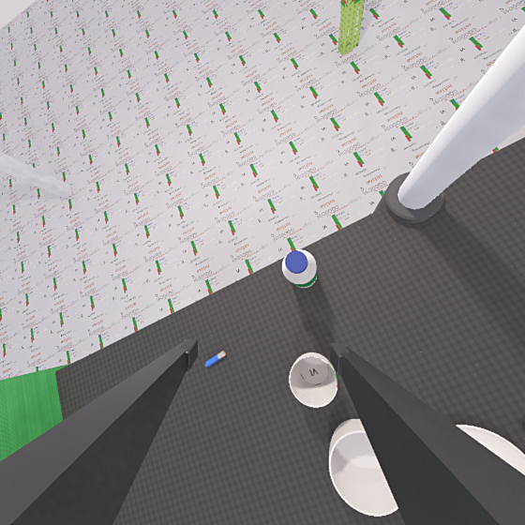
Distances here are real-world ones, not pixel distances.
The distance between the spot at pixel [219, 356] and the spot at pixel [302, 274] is 24.3 cm.
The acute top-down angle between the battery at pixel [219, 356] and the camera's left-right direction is 32 deg.
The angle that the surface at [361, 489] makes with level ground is 80 deg.
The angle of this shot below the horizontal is 73 deg.
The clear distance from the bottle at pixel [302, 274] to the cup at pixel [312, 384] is 10.7 cm.
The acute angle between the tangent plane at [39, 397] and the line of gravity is 0 deg.
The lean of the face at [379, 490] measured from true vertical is 9 deg.
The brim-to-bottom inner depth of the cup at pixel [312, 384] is 6.5 cm.
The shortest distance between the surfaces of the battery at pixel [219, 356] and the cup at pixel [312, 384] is 13.5 cm.
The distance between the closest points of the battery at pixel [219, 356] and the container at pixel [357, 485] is 21.9 cm.
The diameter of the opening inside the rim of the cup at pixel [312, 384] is 6.7 cm.
